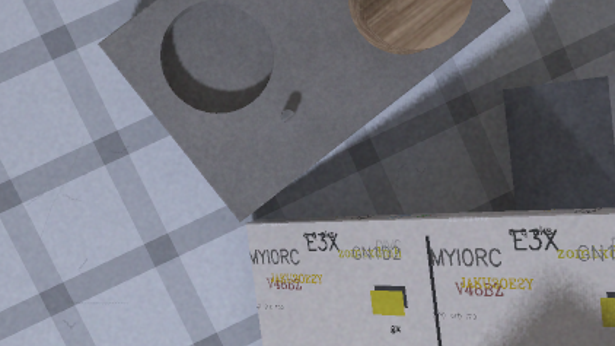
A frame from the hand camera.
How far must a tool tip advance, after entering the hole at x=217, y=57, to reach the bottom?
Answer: 1 centimeter
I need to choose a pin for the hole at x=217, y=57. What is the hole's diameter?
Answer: 4 centimeters
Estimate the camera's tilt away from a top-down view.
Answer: 5°
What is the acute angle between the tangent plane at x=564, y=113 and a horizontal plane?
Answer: 90°
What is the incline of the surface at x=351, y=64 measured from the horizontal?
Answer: 0°
